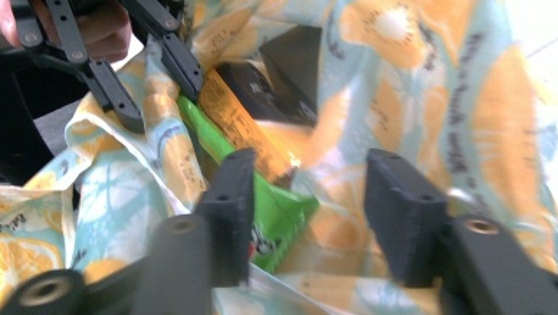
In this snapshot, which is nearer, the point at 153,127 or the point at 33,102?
the point at 153,127

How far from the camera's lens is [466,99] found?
137 mm

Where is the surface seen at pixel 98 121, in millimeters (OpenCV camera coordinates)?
(-97, -19, 168)

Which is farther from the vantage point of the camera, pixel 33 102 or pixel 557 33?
pixel 33 102

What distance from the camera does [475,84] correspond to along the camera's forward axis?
137mm

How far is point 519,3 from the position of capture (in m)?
0.29

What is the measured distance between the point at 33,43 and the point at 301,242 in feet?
0.55

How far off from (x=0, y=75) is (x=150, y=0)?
292mm

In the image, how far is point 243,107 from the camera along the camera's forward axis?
19.3 centimetres

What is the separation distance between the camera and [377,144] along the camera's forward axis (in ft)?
0.42

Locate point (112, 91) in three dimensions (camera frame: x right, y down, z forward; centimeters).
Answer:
(-8.8, -3.5, 16.6)

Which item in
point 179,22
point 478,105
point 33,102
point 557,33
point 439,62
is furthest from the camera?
point 33,102

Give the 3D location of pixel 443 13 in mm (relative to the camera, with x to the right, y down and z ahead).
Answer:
(85, -74, 158)

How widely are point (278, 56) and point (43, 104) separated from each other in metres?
1.53

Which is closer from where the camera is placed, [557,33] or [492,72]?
[492,72]

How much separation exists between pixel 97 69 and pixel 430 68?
0.17 metres

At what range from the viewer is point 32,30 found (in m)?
0.16

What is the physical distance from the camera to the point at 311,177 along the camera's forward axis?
13.4 cm

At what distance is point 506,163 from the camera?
0.311 feet

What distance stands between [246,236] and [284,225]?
0.05 metres

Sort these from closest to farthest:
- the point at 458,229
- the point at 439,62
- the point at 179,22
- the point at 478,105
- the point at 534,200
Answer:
the point at 458,229, the point at 534,200, the point at 478,105, the point at 439,62, the point at 179,22

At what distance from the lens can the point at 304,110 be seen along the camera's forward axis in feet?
0.66

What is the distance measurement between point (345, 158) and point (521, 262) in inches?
2.96
